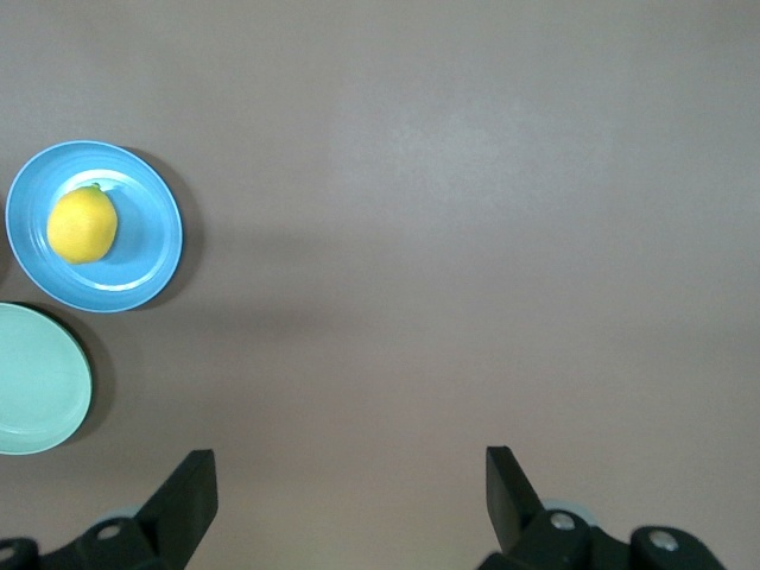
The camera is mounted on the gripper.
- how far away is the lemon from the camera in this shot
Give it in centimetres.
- Around 49 cm.
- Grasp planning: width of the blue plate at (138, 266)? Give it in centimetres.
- Around 20 cm.
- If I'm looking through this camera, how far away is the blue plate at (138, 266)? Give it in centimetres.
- Around 56 cm.
